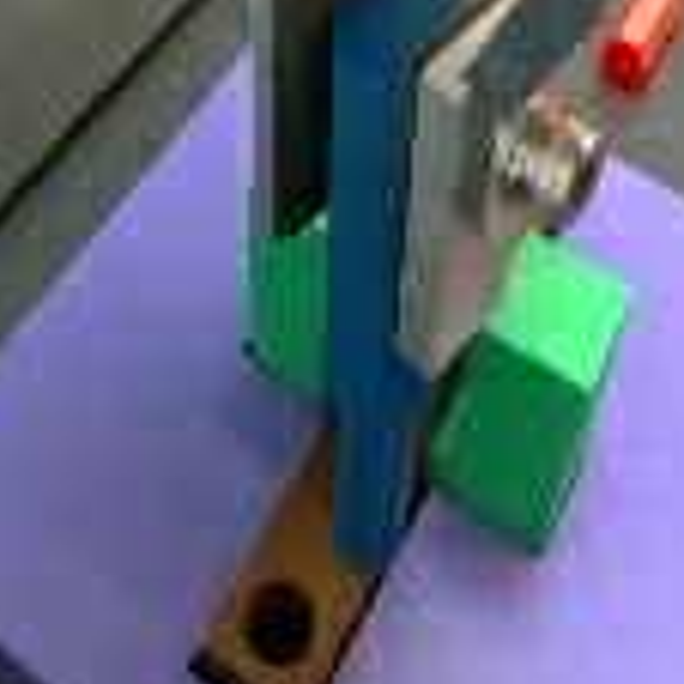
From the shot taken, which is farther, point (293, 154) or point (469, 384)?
point (469, 384)

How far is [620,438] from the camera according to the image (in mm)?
288

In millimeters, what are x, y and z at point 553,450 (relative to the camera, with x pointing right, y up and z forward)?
(54, -21, 241)

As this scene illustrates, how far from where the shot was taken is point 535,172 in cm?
11.4

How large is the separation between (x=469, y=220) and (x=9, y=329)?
0.285 meters

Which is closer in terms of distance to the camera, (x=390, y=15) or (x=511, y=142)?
(x=511, y=142)

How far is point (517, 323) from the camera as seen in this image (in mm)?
235

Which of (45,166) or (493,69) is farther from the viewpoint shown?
(45,166)

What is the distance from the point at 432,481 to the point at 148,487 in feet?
0.270

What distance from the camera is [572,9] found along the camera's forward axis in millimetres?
104

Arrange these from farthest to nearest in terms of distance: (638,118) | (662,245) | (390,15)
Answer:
(638,118)
(662,245)
(390,15)

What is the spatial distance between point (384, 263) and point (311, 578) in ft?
0.398

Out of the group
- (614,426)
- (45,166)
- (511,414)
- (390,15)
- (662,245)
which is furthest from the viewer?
(45,166)

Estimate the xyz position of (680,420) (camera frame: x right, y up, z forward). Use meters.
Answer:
(0.104, -0.018, 0.292)

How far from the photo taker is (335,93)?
134 millimetres

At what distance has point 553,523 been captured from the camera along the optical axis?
0.260 m

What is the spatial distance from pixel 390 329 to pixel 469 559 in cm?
12.6

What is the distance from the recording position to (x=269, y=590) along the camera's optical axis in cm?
25.0

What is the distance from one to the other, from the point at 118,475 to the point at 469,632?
4.14 inches

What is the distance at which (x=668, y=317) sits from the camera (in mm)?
313

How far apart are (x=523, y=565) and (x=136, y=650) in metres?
0.107

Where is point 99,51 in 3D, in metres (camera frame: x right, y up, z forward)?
(-0.109, 0.097, 0.429)

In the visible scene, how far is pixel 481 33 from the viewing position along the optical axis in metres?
0.119
